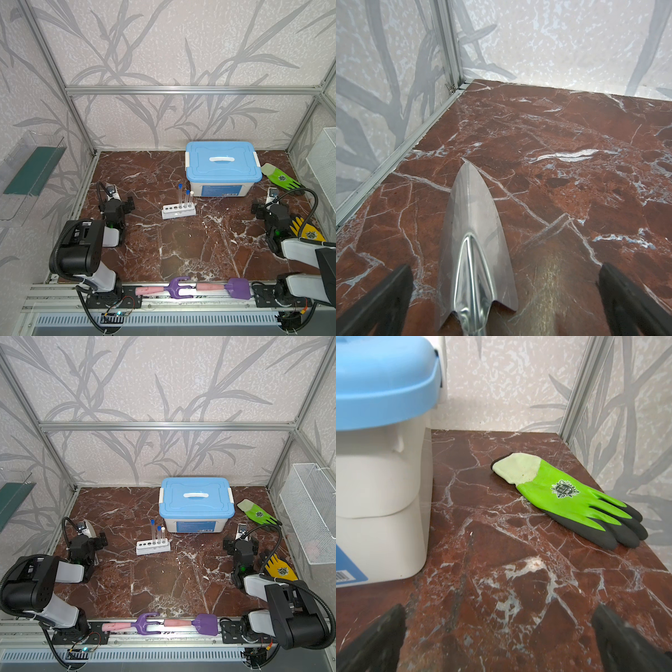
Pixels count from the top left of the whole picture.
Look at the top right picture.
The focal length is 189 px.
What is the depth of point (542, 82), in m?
0.432
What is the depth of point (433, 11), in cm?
36.8
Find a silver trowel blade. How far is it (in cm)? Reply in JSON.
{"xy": [474, 233], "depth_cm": 16.4}
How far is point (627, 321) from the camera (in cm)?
7.8
